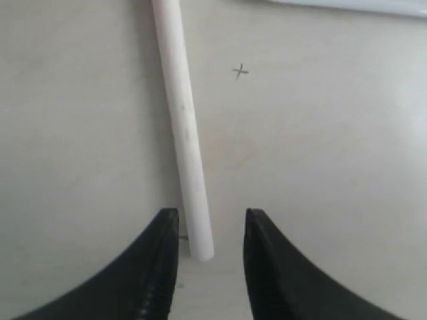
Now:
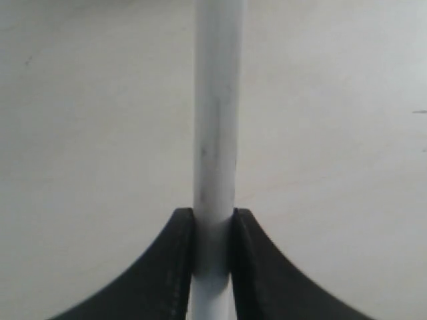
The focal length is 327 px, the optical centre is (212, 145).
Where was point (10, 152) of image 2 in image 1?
out of view
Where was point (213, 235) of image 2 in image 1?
moved
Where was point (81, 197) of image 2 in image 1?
out of view
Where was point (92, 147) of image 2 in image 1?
out of view
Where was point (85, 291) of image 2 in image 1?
out of view
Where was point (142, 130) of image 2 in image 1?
out of view
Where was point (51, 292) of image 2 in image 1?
out of view
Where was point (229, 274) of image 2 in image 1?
on the gripper
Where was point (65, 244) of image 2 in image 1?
out of view
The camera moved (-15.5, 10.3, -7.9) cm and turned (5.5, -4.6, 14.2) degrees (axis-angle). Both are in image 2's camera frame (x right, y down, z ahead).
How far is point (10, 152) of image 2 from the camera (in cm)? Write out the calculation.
In image 1: out of view, so can't triangulate
Estimated depth ≈ 23.8 cm
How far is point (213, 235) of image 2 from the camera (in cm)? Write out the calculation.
In image 1: it moved, so can't triangulate
Estimated depth ≈ 10.5 cm
